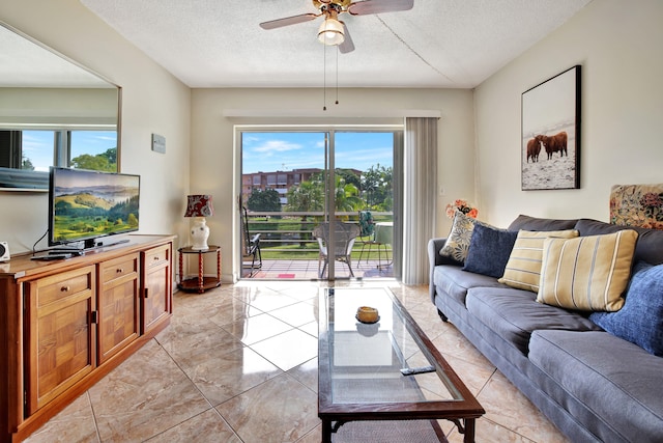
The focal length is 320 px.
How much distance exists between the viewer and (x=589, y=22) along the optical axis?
2389 mm

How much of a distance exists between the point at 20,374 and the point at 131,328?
2.63 feet

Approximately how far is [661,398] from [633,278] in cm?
77

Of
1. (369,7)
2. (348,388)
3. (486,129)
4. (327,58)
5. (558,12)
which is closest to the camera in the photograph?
(348,388)

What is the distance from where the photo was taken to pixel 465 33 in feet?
9.08

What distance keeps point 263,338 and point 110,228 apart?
136 centimetres

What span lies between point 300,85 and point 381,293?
2752 mm

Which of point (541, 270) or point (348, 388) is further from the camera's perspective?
point (541, 270)

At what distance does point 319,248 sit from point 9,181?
10.1 ft

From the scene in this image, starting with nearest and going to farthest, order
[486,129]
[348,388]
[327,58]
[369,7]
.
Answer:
[348,388] → [369,7] → [327,58] → [486,129]

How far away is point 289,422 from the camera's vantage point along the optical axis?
1.56 metres

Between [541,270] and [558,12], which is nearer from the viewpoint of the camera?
[541,270]

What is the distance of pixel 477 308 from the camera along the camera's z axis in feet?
6.74

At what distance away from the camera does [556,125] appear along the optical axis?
8.93 ft

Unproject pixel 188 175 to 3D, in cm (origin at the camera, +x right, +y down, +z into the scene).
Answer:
(-181, -58, 409)

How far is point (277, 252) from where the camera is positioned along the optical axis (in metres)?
4.43

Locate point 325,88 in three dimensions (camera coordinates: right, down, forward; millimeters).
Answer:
(-71, -1654, 4035)

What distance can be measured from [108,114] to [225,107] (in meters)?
1.66

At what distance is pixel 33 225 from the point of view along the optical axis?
1.96 meters

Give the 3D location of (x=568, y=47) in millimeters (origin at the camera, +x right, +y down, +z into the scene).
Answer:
(1905, -1401, 2604)

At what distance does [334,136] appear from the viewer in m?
4.16

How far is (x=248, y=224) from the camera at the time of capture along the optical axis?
14.1 ft
